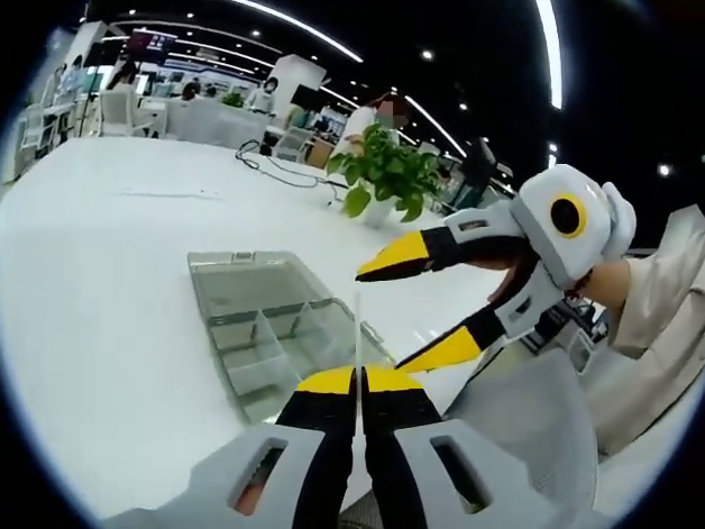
1. Estimate the true distance between the spot at 310,307 and the spot at 429,131.
Close to 616.6 centimeters.
2. What is the Euclidean distance between the spot at 294,79 and the spot at 183,120?
It comes to 485.4 centimeters.
3. Report the depth value at the spot at 182,417.
Estimated at 12.5 centimeters.
4. So how far away from us is the spot at 183,120 in this picture?
Estimated at 71.2 centimeters.
5. Roughly how much farther back than the spot at 294,79 is the spot at 429,131?
Roughly 102.2 centimeters farther from the camera.
6. For this image, is the camera closer to the spot at 310,307 or not, when compared with the spot at 527,204? Answer yes or no.
No.
7. Camera distance of the spot at 311,409?
It's 6.9 centimeters away.
8. The spot at 527,204 and the spot at 311,409: distance?
About 16.8 centimeters, straight-line.
